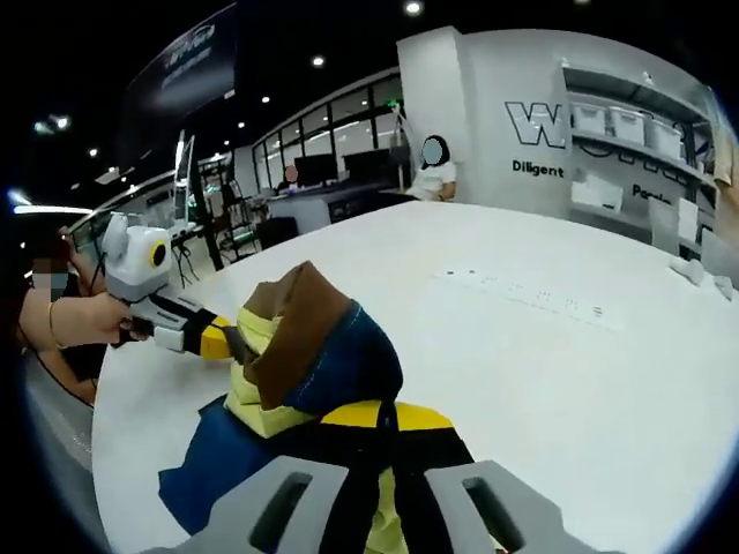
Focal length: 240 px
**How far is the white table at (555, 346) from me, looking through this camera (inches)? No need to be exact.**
8

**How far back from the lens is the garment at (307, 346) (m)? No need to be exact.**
0.09

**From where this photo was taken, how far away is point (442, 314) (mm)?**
273

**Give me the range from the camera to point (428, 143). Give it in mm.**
1919

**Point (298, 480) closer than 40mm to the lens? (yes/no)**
No.

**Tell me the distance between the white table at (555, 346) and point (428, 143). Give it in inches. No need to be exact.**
88

